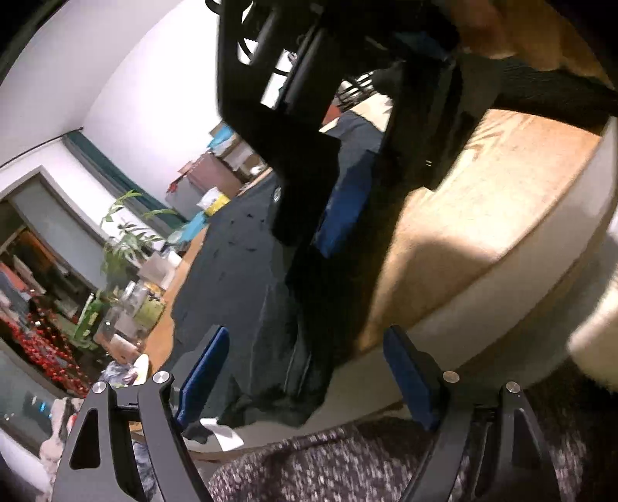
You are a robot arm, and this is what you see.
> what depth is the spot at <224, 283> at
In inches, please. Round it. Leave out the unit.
16
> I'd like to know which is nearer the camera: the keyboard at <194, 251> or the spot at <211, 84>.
Not in this picture
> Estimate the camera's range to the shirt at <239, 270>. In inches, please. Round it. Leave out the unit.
15
